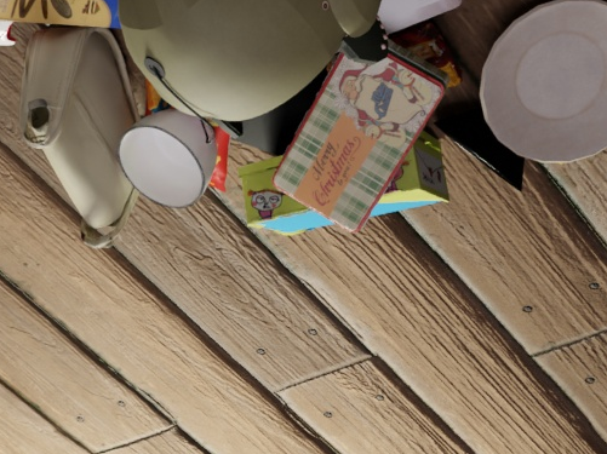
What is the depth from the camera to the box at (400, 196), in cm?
130.5
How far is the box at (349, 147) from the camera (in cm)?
117.8
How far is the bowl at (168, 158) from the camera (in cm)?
129.1
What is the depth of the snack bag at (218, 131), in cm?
133.6
